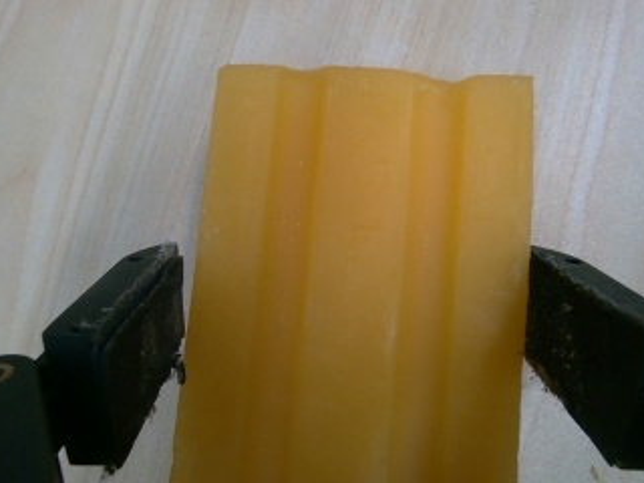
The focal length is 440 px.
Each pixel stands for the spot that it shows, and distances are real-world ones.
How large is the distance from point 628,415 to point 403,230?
0.049m

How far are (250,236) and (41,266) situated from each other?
89mm

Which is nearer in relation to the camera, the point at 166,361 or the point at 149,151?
the point at 166,361

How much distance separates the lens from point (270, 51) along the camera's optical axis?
0.133 metres

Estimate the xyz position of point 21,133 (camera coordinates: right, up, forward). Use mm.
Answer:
(-96, 34, 135)

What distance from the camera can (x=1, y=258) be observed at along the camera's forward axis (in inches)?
5.16

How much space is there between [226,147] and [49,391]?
0.050 meters

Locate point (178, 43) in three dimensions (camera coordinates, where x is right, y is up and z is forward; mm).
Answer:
(-45, 62, 135)

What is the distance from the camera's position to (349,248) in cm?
7.8

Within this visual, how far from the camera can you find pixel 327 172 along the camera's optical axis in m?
0.081

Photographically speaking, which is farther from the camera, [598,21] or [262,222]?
[598,21]

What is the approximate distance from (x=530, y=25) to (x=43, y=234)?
0.158 m

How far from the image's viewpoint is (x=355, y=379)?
0.076m

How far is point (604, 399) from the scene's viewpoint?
2.83 inches

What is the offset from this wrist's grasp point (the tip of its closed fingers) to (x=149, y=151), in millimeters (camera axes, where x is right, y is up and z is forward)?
(-58, 35, 18)

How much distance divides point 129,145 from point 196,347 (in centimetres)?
8.1

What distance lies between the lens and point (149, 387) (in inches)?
3.08

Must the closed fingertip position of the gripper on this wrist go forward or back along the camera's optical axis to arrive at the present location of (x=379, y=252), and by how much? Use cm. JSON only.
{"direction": "back", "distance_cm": 3.1}

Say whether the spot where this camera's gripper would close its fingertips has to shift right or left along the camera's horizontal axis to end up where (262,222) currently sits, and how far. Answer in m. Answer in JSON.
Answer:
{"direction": "left", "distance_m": 0.017}

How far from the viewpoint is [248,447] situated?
76 millimetres

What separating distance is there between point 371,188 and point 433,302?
1.07 inches

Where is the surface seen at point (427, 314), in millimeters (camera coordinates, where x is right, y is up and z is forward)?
(19, -13, 79)

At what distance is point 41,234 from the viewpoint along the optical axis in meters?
0.131

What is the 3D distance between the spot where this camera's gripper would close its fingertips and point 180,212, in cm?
5.3

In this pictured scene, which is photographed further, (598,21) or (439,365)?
(598,21)
